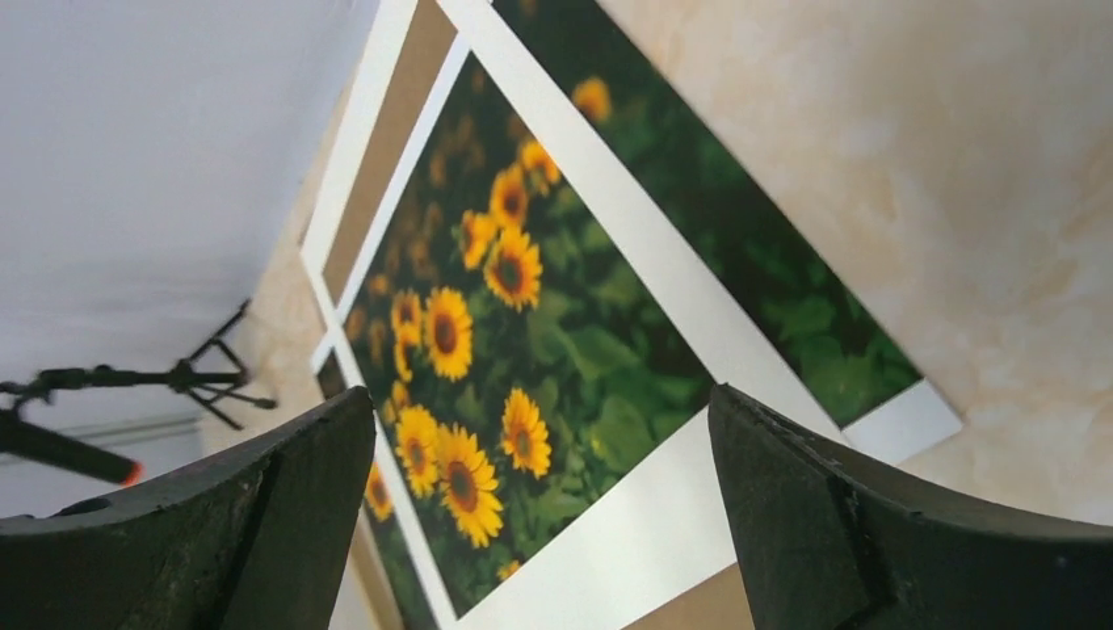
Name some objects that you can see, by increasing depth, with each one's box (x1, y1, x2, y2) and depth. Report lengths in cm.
sunflower picture: [492, 0, 921, 428], 18.3 cm
sunflower picture: [344, 58, 711, 616], 29.9 cm
black metal stand: [0, 302, 277, 484], 58.1 cm

